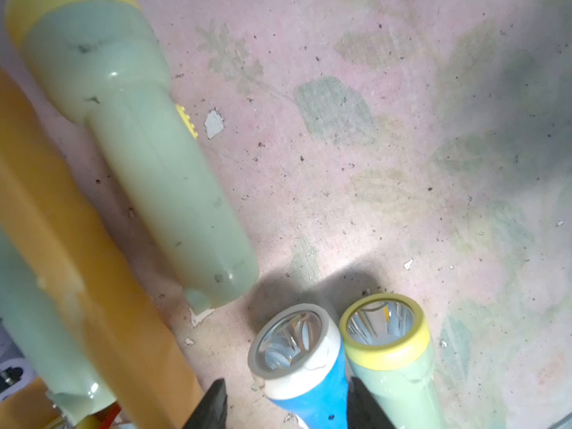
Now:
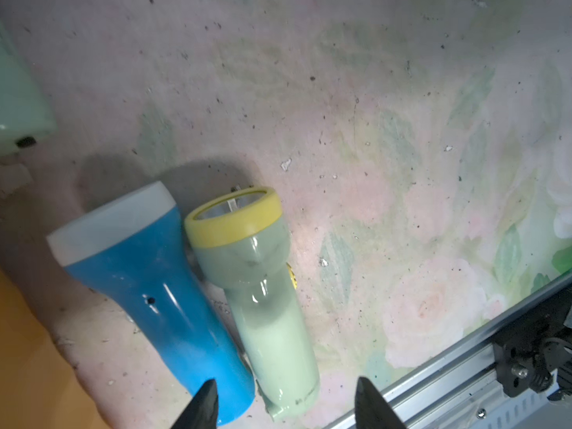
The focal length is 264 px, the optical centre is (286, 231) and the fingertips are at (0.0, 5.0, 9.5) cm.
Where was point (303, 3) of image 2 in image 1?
[421, 131]
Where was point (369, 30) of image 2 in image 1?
[479, 138]
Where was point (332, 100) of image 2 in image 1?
[447, 203]
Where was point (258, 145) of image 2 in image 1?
[385, 252]
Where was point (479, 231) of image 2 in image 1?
out of view
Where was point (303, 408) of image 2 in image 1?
out of view
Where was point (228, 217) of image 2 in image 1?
[397, 348]
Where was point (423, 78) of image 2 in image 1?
[532, 167]
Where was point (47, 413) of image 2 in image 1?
out of view
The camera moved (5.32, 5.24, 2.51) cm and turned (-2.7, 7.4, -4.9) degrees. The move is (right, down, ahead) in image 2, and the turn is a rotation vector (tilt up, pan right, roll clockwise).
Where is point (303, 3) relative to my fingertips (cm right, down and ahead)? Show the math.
In image 1: (421, 131)
Lens distortion: small
With the camera's turn undone = (421, 131) rotated by (2.7, -7.4, 4.9) degrees = (390, 133)
Parallax in y = 133 - 3 = 130 px
Pixels from centre = 133 - 231 = -98 px
Depth = (focal length × move down - pixels from centre × move ahead) / parallax = (264 × 5.24 - (-98) × 2.51) / 130 = (1383.36 - (-245.98)) / 130 = 1629.34 / 130 = 12.5 cm
Right of the camera ≈ 0.8 cm
Down from the camera ≈ -10.1 cm
Offset = (right, down, depth) - fingertips = (0.8, -10.1, 12.5) - (0.0, 5.0, 9.5) = (0.8, -15.1, 3.0) cm
Is that point where the fingertips would close? no
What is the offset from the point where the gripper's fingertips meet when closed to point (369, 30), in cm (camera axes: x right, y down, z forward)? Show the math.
In image 1: (479, 138)
Lens distortion: small
With the camera's turn undone = (479, 138) rotated by (2.7, -7.4, 4.9) degrees = (440, 146)
Parallax in y = 146 - 30 = 116 px
Pixels from centre = 146 - 231 = -85 px
Depth = (focal length × move down - pixels from centre × move ahead) / parallax = (264 × 5.24 - (-85) × 2.51) / 116 = (1383.36 - (-213.35)) / 116 = 1596.71 / 116 = 13.8 cm
Right of the camera ≈ 4.3 cm
Down from the camera ≈ -9.9 cm
Offset = (right, down, depth) - fingertips = (4.3, -9.9, 13.8) - (0.0, 5.0, 9.5) = (4.3, -14.9, 4.3) cm
Is that point where the fingertips would close? no
